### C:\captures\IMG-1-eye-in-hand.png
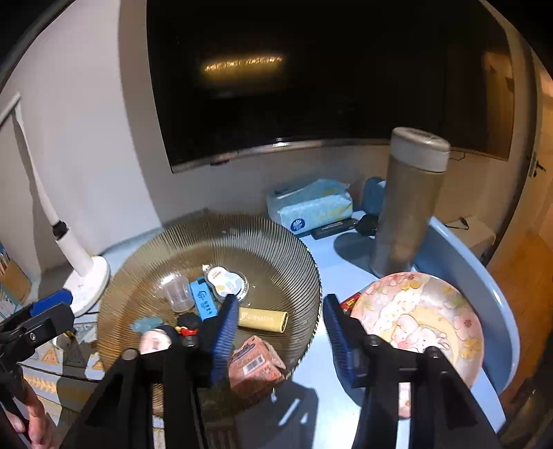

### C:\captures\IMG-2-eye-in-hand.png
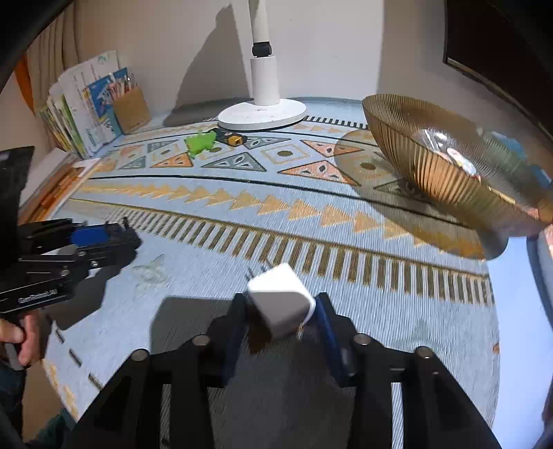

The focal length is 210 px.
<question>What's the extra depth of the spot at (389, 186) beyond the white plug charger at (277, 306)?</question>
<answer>9.2 cm</answer>
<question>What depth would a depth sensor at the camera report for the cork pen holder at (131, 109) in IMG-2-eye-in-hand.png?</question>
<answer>38.0 cm</answer>
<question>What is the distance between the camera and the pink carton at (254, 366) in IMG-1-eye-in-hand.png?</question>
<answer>15.5 cm</answer>
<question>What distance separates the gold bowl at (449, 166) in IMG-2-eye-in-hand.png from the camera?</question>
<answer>10.0 cm</answer>
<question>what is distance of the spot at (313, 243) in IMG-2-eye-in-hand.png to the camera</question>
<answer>15.5 cm</answer>
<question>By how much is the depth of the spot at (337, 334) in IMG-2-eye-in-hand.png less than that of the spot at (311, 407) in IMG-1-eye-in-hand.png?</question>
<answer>8.6 cm</answer>
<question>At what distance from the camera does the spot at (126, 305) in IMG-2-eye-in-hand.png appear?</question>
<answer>13.0 cm</answer>
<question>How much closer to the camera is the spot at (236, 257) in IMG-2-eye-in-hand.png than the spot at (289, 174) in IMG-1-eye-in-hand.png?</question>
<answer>23.2 cm</answer>
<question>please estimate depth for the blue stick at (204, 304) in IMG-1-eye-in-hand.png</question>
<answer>25.5 cm</answer>
